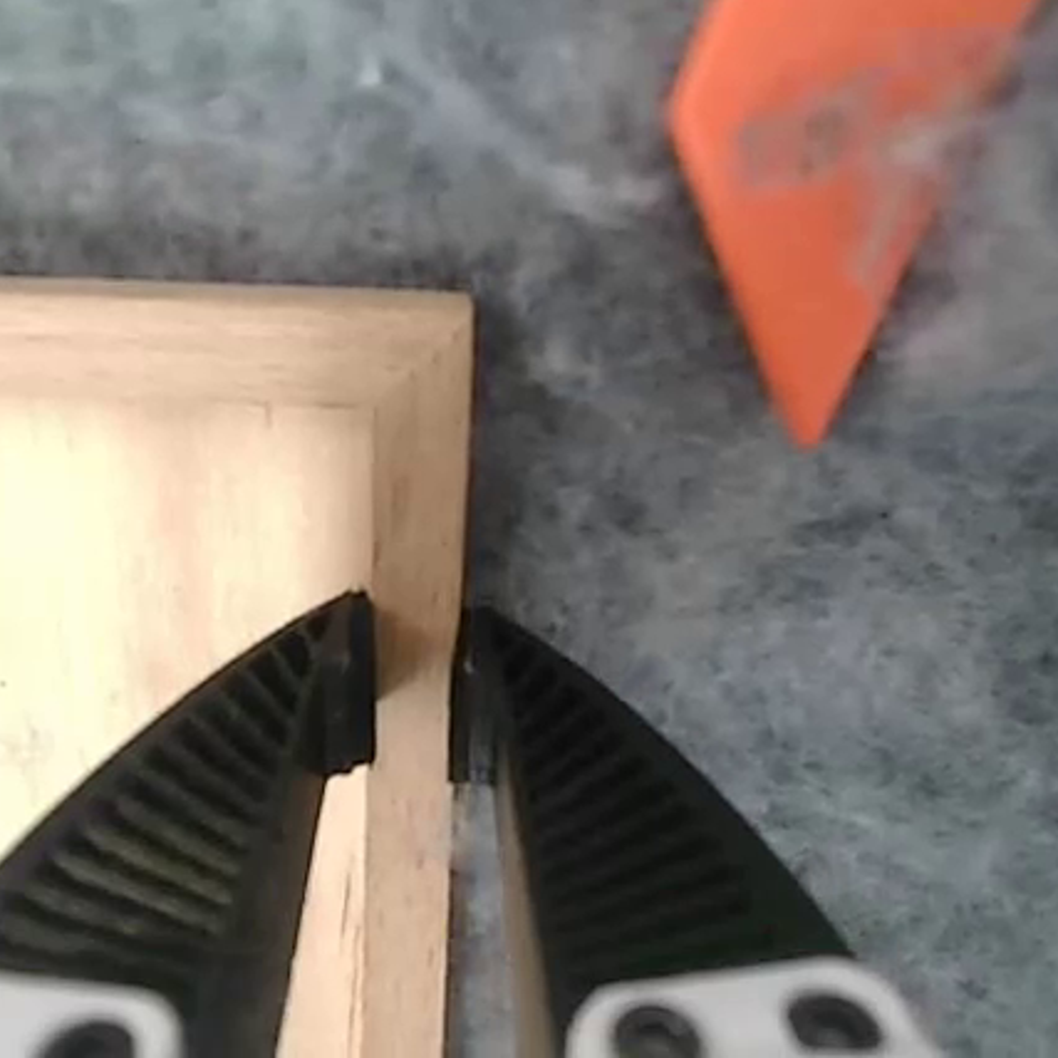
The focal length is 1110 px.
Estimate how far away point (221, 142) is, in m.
0.109
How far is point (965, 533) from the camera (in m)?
0.120
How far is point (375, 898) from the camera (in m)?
0.129
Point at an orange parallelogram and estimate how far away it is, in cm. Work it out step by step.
Location: (868, 80)
Edge pixels: (690, 44), (947, 167)
Size in the image = √((947 - 690)² + (167 - 44)²) = 285 px
Actual size ≈ 2.6 cm
Depth = focal length × actual size / size in the image = 1110 × 2.6 / 285 = 10.1 cm
